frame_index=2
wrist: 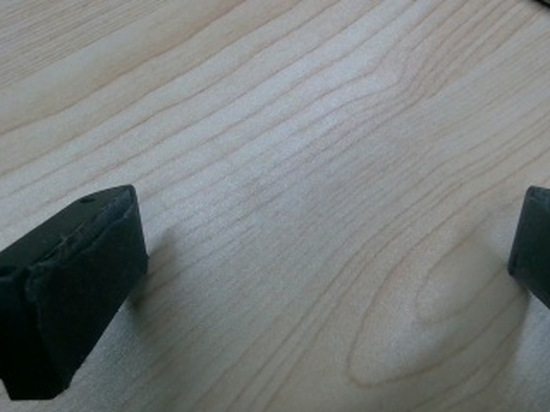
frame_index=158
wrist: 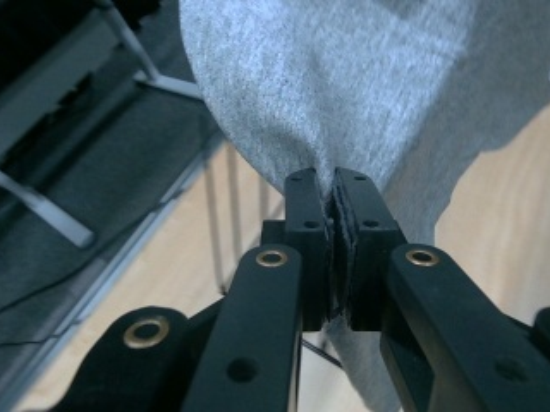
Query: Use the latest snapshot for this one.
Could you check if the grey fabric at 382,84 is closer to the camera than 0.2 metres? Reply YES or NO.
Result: YES
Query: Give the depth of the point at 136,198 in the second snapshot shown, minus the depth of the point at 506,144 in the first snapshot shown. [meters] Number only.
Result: 1.352
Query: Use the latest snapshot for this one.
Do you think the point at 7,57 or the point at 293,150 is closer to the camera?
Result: point at 293,150
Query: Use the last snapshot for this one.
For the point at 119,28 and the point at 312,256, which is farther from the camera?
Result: point at 119,28
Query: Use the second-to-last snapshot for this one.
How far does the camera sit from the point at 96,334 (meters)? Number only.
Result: 0.070
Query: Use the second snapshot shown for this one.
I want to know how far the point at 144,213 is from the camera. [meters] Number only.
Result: 1.404
